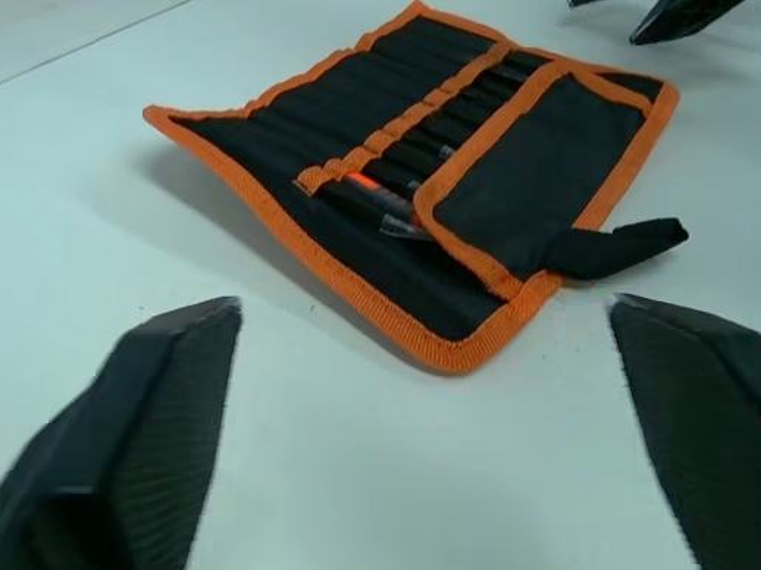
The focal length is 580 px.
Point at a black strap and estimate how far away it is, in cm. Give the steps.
Position in the image: (581, 254)
Endpoints: (543, 259), (680, 243)
Apparent span = √((680 - 543)² + (259 - 243)²) = 138 px
True span ≈ 4.9 cm
Distance = focal length · true span / apparent span = 580 · 4.9 / 138 = 20.6 cm
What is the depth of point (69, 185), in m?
0.233
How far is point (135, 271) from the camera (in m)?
0.203
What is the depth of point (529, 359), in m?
0.177
